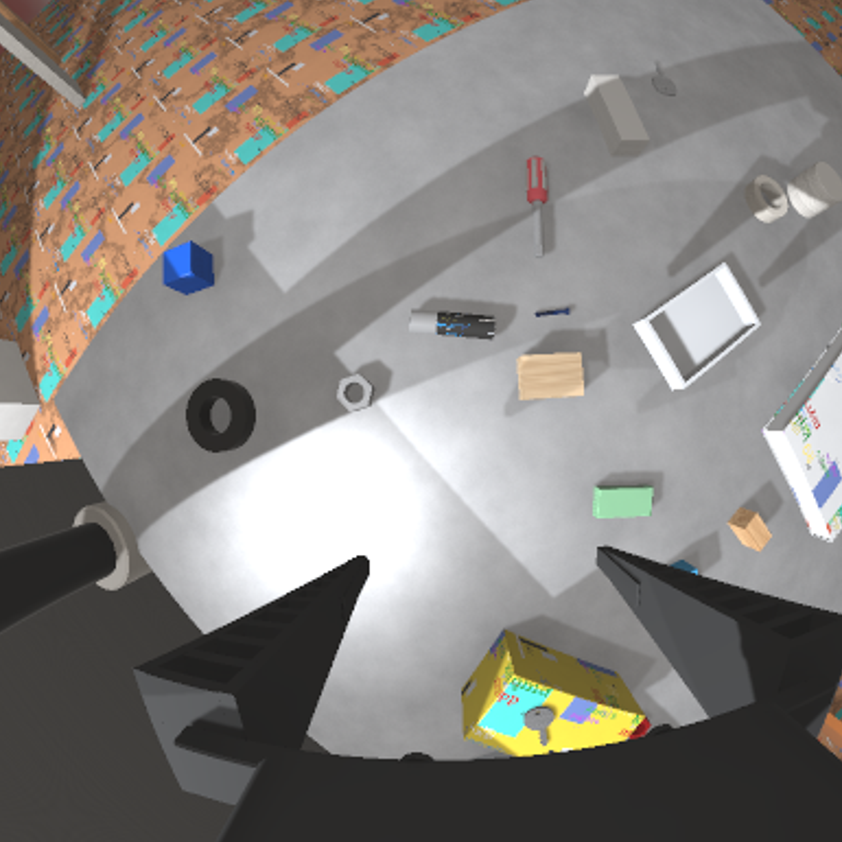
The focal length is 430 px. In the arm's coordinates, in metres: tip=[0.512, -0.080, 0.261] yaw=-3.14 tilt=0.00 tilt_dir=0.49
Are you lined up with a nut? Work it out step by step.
Nut: pixel (344, 392)
Where the gripper would land: (467, 485)
Gap right in the picture ≈ -0.093 m
Gap up in the picture ≈ 0.076 m
Picture right, in the arm's axes = (cos(yaw), sin(yaw)) = (cos(-3.14), sin(-3.14)) = (-1.000, -0.002)
Picture up, in the arm's axes = (-sin(yaw), cos(yaw)) = (0.002, -1.000)
Move = gap right × picture right + gap up × picture up = -0.093 × (-1.000, -0.002) + 0.076 × (0.002, -1.000) = (0.093, -0.076) m
New position = tip + move = (0.512, -0.080) + (0.093, -0.076) = (0.605, -0.156) m
Length of the move = √(0.093² + (-0.076)²) = 0.120 m
Lined up (within 0.02 m)? 0.120 ≥ 0.02, so no
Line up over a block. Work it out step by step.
Block: pixel (550, 375)
Where the gripper would land: (467, 485)
Gap right in the picture ≈ 0.062 m
Gap up in the picture ≈ 0.084 m
Picture right, in the arm's axes = (cos(yaw), sin(yaw)) = (cos(-3.14), sin(-3.14)) = (-1.000, -0.002)
Picture up, in the arm's axes = (-sin(yaw), cos(yaw)) = (0.002, -1.000)
Move = gap right × picture right + gap up × picture up = 0.062 × (-1.000, -0.002) + 0.084 × (0.002, -1.000) = (-0.062, -0.084) m
New position = tip + move = (0.512, -0.080) + (-0.062, -0.084) = (0.450, -0.164) m
Length of the move = √((-0.062)² + (-0.084)²) = 0.104 m
Lined up before the move (within 0.02 m)? 0.104 ≥ 0.02, so no
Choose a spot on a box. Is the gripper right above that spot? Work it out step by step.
Box: pixel (543, 683)
Where the gripper would land: (467, 485)
Gap right in the picture ≈ 0.051 m
Gap up in the picture ≈ -0.140 m
Picture right, in the arm's axes = (cos(yaw), sin(yaw)) = (cos(-3.14), sin(-3.14)) = (-1.000, -0.002)
Picture up, in the arm's axes = (-sin(yaw), cos(yaw)) = (0.002, -1.000)
Move = gap right × picture right + gap up × picture up = 0.051 × (-1.000, -0.002) + (-0.140) × (0.002, -1.000) = (-0.051, 0.140) m
New position = tip + move = (0.512, -0.080) + (-0.051, 0.140) = (0.461, 0.060) m
Length of the move = √((-0.051)² + 0.140²) = 0.149 m
Lined up (within 0.02 m)? 0.149 ≥ 0.02, so no
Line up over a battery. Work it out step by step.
Battery: pixel (451, 324)
Where the gripper would land: (467, 485)
Gap right in the picture ≈ -0.009 m
Gap up in the picture ≈ 0.125 m
Picture right, in the arm's axes = (cos(yaw), sin(yaw)) = (cos(-3.14), sin(-3.14)) = (-1.000, -0.002)
Picture up, in the arm's axes = (-sin(yaw), cos(yaw)) = (0.002, -1.000)
Move = gap right × picture right + gap up × picture up = -0.009 × (-1.000, -0.002) + 0.125 × (0.002, -1.000) = (0.009, -0.125) m
New position = tip + move = (0.512, -0.080) + (0.009, -0.125) = (0.521, -0.205) m
Length of the move = √(0.009² + (-0.125)²) = 0.125 m
Lined up before the move (within 0.02 m)? 0.125 ≥ 0.02, so no
